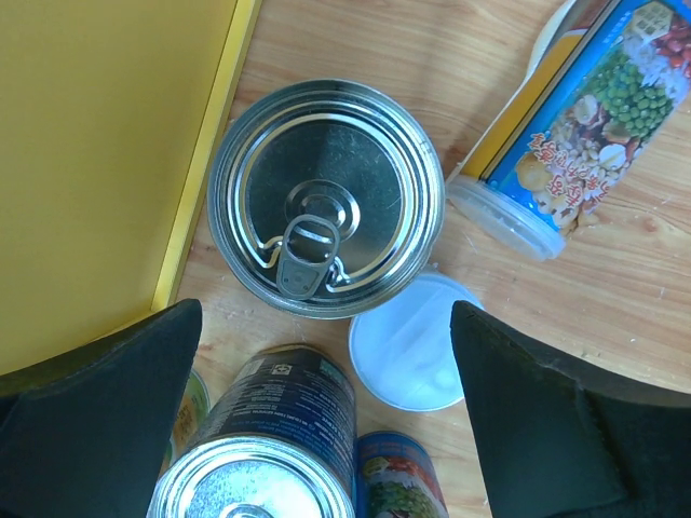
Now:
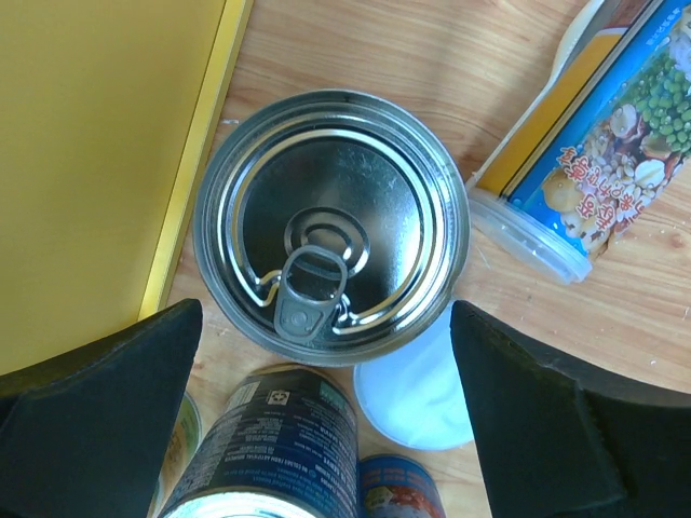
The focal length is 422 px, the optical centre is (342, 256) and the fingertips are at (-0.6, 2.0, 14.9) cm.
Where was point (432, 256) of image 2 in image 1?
[413, 222]
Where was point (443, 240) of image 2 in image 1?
[421, 207]
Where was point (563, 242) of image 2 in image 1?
[536, 219]
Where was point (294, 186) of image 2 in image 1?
[292, 161]
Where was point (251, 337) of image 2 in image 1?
[255, 294]
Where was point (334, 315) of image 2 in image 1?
[328, 275]
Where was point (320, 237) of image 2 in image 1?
[316, 207]
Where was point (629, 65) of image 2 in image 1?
[589, 61]
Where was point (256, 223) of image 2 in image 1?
[260, 195]
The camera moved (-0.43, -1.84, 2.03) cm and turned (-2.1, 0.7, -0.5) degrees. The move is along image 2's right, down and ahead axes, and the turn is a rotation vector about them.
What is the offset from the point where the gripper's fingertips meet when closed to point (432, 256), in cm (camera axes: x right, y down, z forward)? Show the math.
In image 1: (413, 222)
Lens distortion: small
With the camera's turn undone = (413, 222) rotated by (2.1, -0.7, 0.5) degrees = (408, 207)
Disparity in y = 207 − 256 = -49 px
Pixels from centre = 207 − 256 = -49 px
Depth = (focal length × move down − pixels from centre × move ahead) ÷ disparity = (422 × (-1.84) − (-49) × 2.03) ÷ (-49) = (-776.48 − (-99.47)) ÷ (-49) = -677.01 ÷ (-49) = 13.8 cm
Right of the camera = (x − centre x) × depth ÷ focal length = (432 − 342) × 13.8 ÷ 422 = 2.9 cm
Down from the camera = (y − centre y) × depth ÷ focal length = (256 − 256) × 13.8 ÷ 422 = 0.0 cm
From the fingertips = (right, down, depth) − fingertips = (2.9, 0.0, 13.8) − (-0.6, 2.0, 14.9) = (3.5, -2.0, -1.1) cm
Is that point where the fingertips would close? no
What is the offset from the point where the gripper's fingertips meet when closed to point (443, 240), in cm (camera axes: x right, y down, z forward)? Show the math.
In image 1: (421, 207)
Lens distortion: small
With the camera's turn undone = (421, 207) rotated by (2.1, -0.7, 0.5) degrees = (417, 192)
Disparity in y = 192 − 240 = -48 px
Pixels from centre = 192 − 256 = -64 px
Depth = (focal length × move down − pixels from centre × move ahead) ÷ disparity = (422 × (-1.84) − (-64) × 2.03) ÷ (-48) = (-776.48 − (-129.92)) ÷ (-48) = -646.56 ÷ (-48) = 13.5 cm
Right of the camera = (x − centre x) × depth ÷ focal length = (443 − 342) × 13.5 ÷ 422 = 3.2 cm
Down from the camera = (y − centre y) × depth ÷ focal length = (240 − 256) × 13.5 ÷ 422 = -0.5 cm
From the fingertips = (right, down, depth) − fingertips = (3.2, -0.5, 13.5) − (-0.6, 2.0, 14.9) = (3.8, -2.5, -1.4) cm
Is that point where the fingertips would close? no
